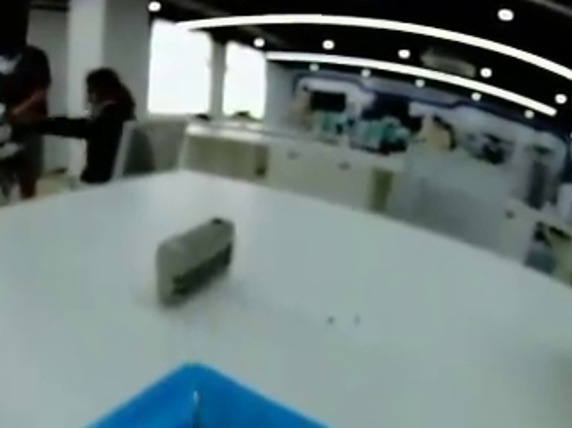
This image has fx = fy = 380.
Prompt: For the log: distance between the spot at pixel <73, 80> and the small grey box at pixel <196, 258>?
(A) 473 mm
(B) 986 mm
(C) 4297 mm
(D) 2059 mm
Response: C

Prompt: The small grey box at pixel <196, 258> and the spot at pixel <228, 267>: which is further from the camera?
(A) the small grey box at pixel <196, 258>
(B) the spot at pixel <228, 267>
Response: B

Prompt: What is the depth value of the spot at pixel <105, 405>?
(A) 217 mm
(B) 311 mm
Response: A

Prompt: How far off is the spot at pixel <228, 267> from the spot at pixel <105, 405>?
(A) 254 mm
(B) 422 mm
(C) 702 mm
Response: A

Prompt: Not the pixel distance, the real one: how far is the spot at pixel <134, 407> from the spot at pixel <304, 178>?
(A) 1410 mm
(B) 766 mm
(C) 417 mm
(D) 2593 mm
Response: D

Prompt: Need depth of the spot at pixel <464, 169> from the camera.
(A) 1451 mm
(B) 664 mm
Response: A

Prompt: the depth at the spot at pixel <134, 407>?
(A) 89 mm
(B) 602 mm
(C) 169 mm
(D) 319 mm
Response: C

